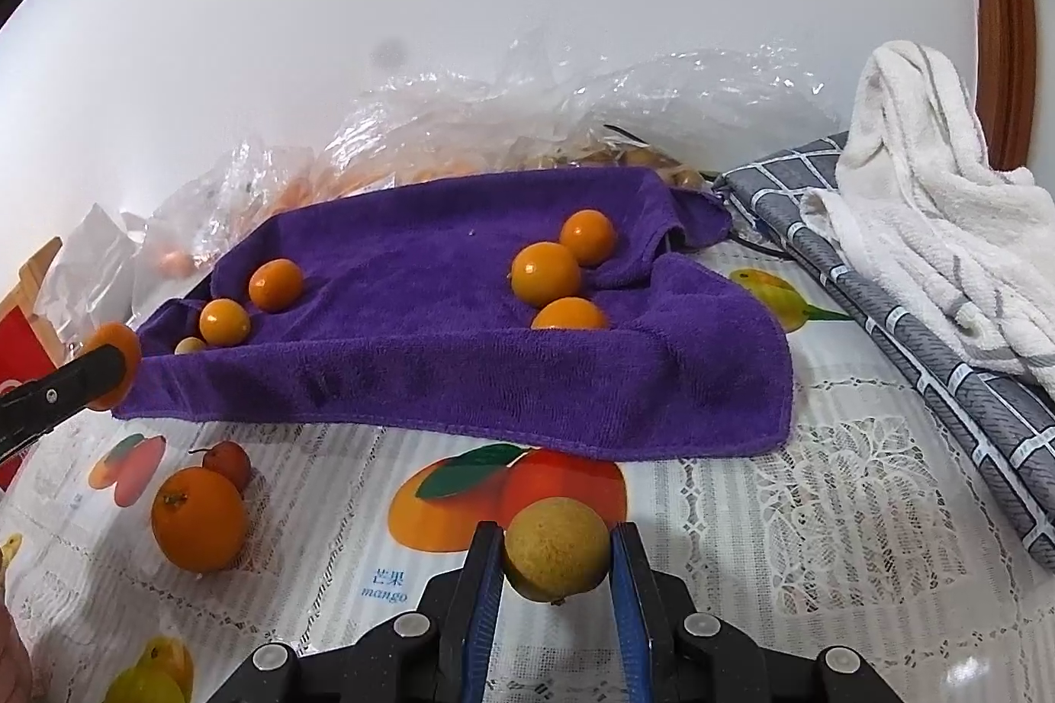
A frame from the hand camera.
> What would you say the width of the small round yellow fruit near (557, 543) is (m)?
Just about 0.024m.
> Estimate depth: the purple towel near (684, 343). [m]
About 0.152m.
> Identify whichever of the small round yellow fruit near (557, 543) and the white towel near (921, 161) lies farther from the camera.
The white towel is further away.
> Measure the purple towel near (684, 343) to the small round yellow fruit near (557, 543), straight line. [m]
Approximately 0.084m.
